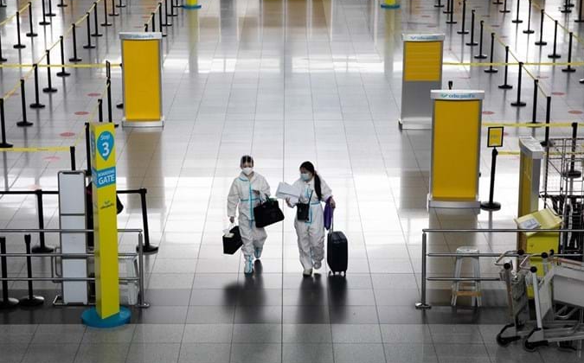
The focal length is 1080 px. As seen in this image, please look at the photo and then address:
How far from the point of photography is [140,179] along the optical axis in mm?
14102

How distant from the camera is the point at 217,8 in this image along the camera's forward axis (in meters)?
28.9

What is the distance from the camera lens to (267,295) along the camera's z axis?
10405 mm

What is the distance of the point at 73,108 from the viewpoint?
17839 millimetres

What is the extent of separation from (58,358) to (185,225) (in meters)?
3.55

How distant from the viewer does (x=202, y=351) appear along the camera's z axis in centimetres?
920

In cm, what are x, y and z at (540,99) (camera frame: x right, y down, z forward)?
(422, -139, 1839)

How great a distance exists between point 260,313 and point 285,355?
93 centimetres

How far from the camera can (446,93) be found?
42.9 ft

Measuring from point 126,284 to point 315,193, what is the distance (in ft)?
6.73

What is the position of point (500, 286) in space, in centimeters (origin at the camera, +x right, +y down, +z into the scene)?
(206, 104, 1069)

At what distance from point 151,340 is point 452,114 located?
5.33 metres

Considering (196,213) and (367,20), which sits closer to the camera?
(196,213)

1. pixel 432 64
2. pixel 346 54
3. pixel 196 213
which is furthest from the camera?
pixel 346 54

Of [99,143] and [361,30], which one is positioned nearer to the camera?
[99,143]

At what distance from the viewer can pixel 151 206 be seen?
13006mm

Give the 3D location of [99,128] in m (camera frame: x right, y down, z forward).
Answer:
(-1.65, -0.46, 9.23)

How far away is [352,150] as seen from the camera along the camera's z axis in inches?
605

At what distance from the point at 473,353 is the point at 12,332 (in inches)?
159

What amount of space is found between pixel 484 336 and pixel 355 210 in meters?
3.65

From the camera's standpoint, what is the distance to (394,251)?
38.0 ft

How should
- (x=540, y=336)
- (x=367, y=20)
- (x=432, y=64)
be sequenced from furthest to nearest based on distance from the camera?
(x=367, y=20) > (x=432, y=64) > (x=540, y=336)

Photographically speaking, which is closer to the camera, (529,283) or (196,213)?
(529,283)
